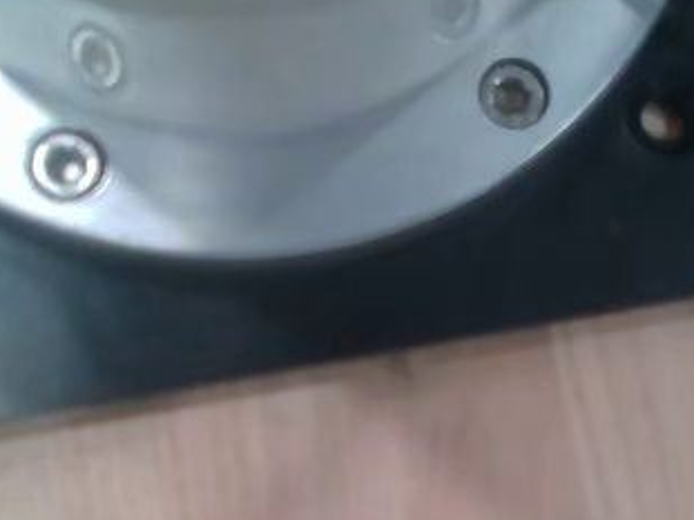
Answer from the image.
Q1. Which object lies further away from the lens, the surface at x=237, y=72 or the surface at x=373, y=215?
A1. surface at x=373, y=215

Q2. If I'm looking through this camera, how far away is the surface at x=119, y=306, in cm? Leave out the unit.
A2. 16.3

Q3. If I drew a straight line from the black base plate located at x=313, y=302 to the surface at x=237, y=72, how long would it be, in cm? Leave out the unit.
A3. 4.7

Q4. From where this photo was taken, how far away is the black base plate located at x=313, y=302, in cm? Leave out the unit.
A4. 16.0

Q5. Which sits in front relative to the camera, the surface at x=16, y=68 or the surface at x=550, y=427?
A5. surface at x=16, y=68

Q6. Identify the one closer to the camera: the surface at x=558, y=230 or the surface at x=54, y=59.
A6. surface at x=54, y=59

